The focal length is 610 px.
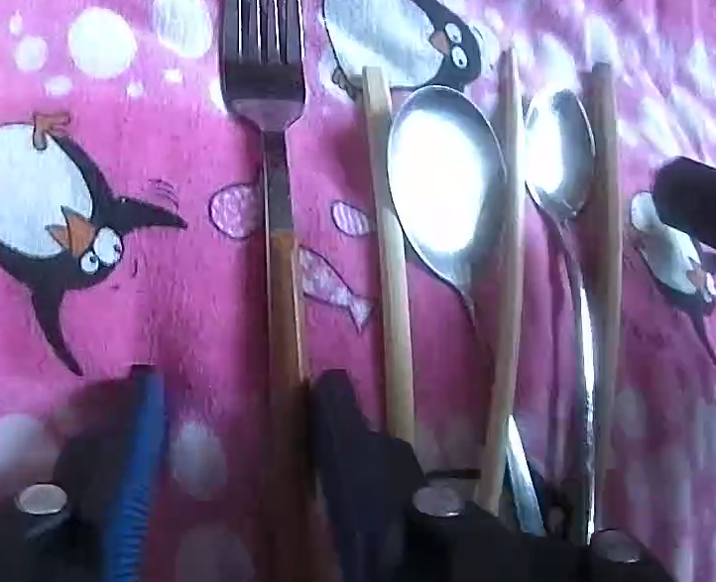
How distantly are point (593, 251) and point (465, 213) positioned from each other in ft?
0.149

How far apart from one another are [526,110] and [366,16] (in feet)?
0.189

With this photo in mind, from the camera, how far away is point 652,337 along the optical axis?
0.173 meters

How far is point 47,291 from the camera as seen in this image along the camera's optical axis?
0.385 feet

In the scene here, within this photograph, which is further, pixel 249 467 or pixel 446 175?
pixel 446 175

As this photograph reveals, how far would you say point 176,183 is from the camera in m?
0.136

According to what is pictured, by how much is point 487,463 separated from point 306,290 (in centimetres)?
5.9

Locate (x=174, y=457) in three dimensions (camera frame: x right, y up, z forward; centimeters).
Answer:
(-3.6, -3.4, 11.6)

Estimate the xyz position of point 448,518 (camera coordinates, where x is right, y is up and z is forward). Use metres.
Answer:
(0.014, -0.032, 0.081)

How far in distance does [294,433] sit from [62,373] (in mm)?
49

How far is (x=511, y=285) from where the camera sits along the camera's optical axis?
15.5 cm

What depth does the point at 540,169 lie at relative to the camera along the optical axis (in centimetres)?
17.6

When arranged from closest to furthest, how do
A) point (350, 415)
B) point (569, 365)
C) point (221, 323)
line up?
point (350, 415) < point (221, 323) < point (569, 365)

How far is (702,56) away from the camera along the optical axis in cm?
22.1

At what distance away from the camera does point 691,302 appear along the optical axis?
184 mm

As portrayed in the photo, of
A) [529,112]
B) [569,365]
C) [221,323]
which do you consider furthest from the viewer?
[529,112]

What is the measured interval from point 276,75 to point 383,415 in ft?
0.302

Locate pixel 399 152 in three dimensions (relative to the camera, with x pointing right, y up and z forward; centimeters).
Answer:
(1.1, 3.6, 15.8)

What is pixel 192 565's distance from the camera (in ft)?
0.361

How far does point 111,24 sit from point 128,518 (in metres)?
0.128

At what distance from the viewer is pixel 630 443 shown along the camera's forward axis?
6.15 inches

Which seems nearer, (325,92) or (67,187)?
(67,187)
